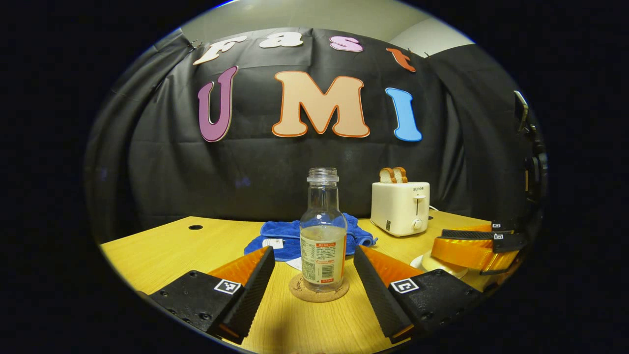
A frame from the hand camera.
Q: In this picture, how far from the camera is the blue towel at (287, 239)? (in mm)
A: 348
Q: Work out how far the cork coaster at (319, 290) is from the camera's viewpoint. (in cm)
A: 17.0
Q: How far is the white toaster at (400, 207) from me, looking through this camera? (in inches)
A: 13.6
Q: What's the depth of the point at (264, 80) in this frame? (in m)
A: 0.477
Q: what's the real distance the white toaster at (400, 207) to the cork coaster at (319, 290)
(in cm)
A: 28.9
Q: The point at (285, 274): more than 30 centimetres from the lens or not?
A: No.
